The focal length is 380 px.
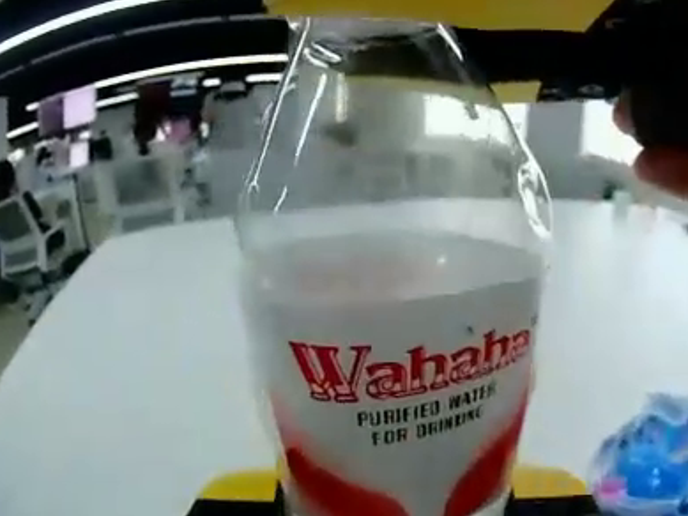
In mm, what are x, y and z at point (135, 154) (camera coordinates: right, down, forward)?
(-1334, -693, 2074)

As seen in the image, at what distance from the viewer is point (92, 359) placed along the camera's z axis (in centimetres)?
36.0

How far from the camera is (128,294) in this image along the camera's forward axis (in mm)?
523

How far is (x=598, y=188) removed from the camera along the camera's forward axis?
2.266 metres

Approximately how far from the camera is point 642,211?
48.55 inches

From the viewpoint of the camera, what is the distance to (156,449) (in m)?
0.246

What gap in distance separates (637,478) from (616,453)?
0.165ft

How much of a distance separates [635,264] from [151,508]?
87.8 centimetres

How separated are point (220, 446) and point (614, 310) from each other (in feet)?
1.736

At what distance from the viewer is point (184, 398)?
12.05 inches

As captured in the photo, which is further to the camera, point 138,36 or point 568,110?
point 138,36

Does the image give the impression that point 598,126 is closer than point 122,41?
Yes

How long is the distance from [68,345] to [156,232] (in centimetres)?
51.1

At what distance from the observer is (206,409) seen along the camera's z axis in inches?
11.59

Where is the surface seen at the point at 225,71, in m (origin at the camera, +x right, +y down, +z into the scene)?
(-1.809, -2.829, 4.961)

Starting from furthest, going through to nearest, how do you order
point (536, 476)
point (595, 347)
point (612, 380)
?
point (595, 347), point (612, 380), point (536, 476)

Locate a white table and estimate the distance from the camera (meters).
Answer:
[98,403], 0.291 meters

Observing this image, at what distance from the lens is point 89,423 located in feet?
0.869

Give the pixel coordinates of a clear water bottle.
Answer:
(391,315)
